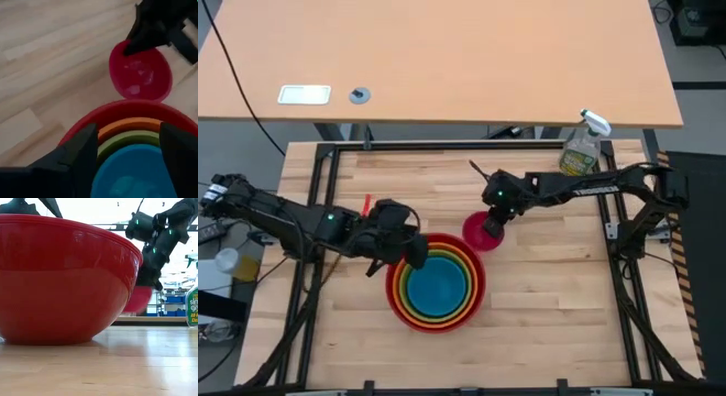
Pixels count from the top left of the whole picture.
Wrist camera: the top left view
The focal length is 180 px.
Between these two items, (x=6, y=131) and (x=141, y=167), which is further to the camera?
(x=6, y=131)

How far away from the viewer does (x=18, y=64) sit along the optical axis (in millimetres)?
349

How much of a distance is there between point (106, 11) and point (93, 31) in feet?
0.284

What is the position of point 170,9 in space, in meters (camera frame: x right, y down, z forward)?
(0.104, -0.130, 0.254)

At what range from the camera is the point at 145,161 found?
0.862 feet

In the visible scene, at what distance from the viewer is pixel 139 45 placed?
29.6 centimetres

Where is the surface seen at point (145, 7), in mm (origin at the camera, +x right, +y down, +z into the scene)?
(75, -147, 284)

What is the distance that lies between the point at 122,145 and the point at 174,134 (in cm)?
17.9

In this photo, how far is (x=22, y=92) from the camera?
0.330 meters

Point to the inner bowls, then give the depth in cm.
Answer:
[127, 140], 25.6 cm

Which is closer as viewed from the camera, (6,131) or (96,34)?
(6,131)

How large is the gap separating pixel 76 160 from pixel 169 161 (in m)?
0.050

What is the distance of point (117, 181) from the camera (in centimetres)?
26.1

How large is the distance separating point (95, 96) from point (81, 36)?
0.150m

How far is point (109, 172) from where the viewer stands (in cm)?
24.8

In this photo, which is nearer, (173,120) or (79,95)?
(173,120)

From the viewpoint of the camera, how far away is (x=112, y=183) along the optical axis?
10.12 inches

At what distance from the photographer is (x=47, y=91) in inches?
13.48
